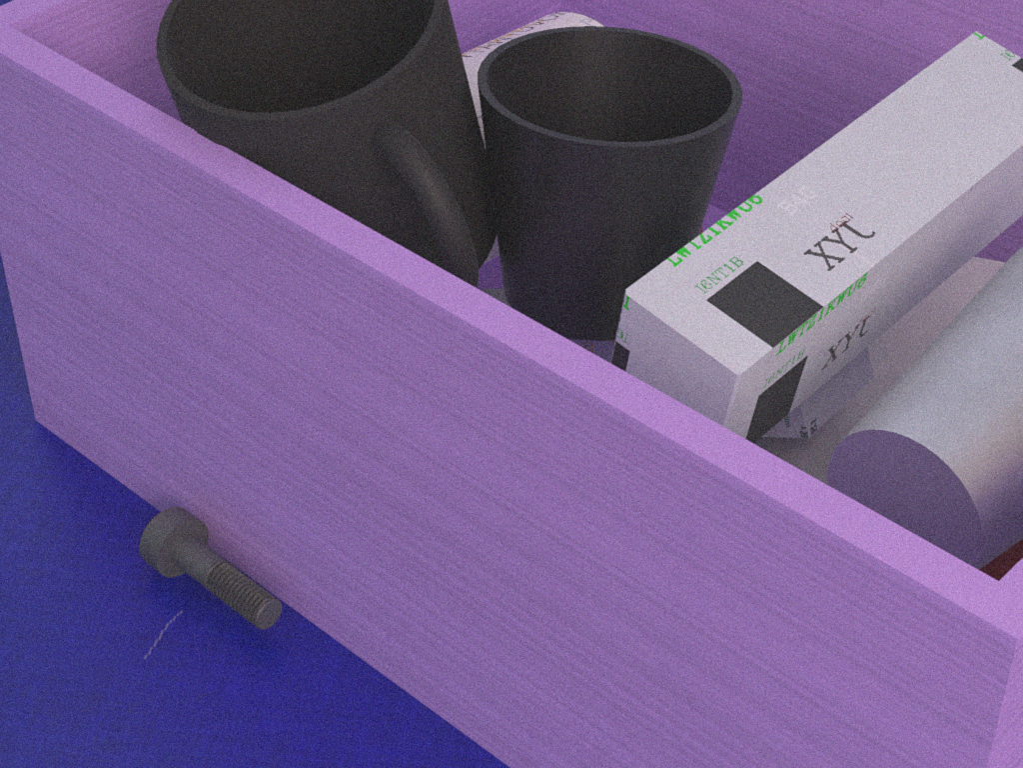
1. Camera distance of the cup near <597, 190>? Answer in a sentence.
In camera coordinates, the cup near <597, 190> has a depth of 575 mm.
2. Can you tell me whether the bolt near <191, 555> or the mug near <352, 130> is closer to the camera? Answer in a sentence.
Between the bolt near <191, 555> and the mug near <352, 130>, the one that comes first in depth is the mug.
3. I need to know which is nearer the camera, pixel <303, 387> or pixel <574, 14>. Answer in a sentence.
In this photo, of pixel <303, 387> and pixel <574, 14>, the one closer to the camera is pixel <303, 387>.
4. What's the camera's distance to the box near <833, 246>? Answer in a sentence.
The box near <833, 246> sits 549 mm from the camera.
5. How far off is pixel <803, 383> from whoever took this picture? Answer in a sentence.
Looking through the camera, pixel <803, 383> is about 560 mm away.
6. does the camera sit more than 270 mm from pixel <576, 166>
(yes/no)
yes
